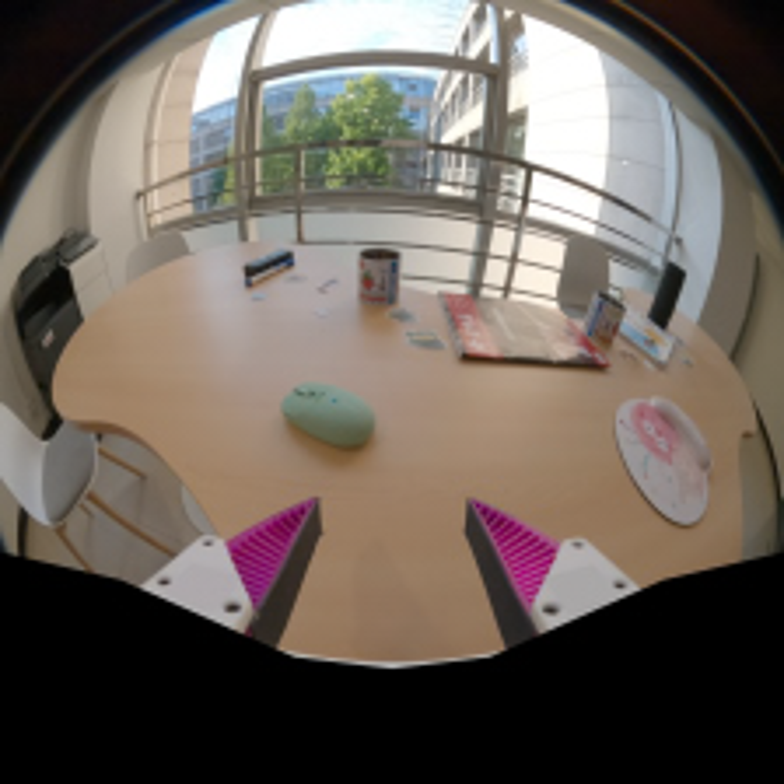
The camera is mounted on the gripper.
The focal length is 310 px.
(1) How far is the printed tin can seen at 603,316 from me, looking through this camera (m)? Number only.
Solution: 0.46
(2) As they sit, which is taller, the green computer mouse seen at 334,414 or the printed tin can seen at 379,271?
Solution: printed tin can
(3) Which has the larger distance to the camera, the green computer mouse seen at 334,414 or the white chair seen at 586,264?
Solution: white chair
